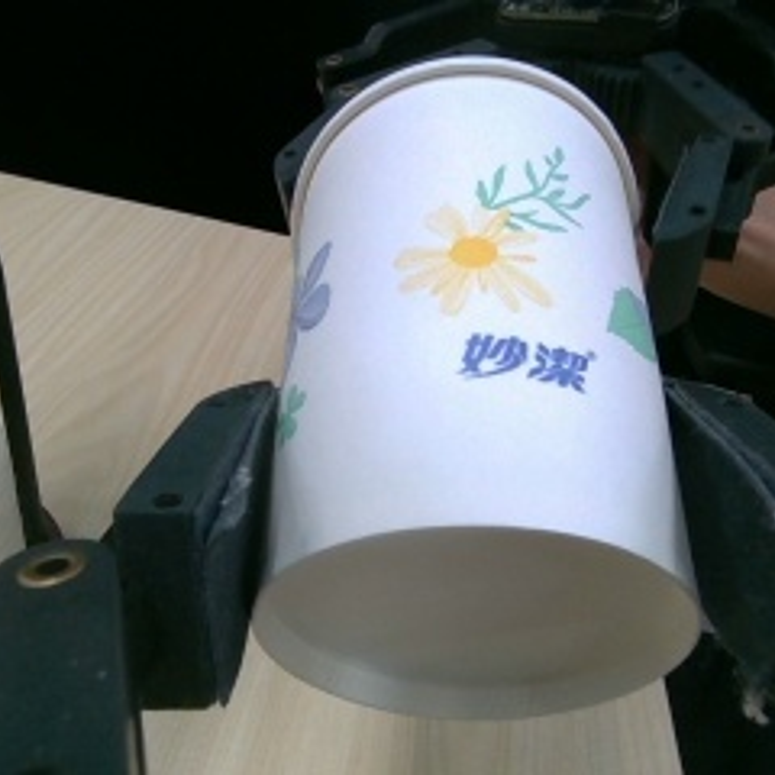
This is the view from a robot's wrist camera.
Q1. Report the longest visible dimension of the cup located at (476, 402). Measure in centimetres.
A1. Somewhere around 8.8cm.

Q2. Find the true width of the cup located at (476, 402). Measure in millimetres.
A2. I'd say 44mm.

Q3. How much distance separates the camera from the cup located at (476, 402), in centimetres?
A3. It's 6.7cm away.

